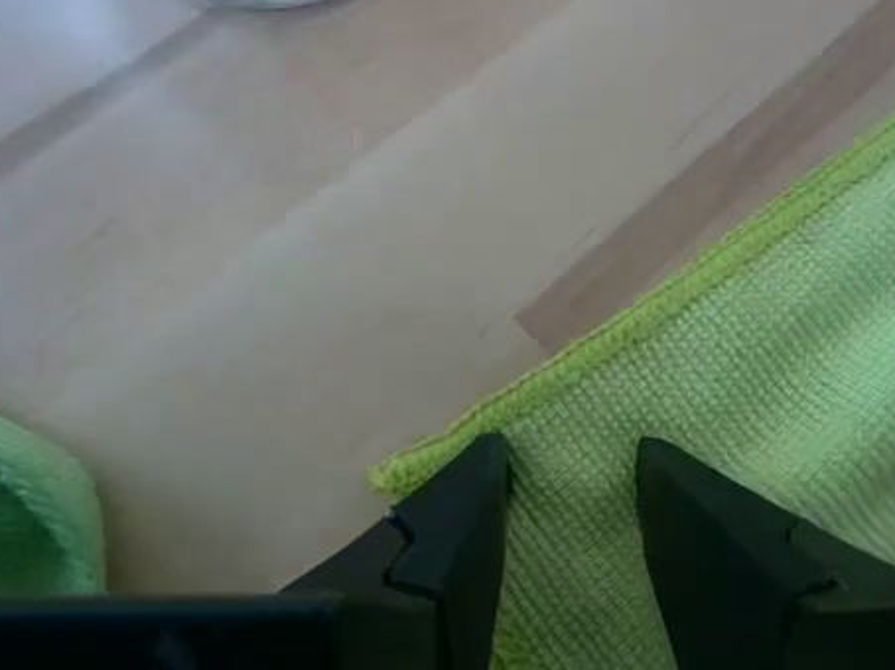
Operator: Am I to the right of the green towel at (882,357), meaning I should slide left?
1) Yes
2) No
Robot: 2)
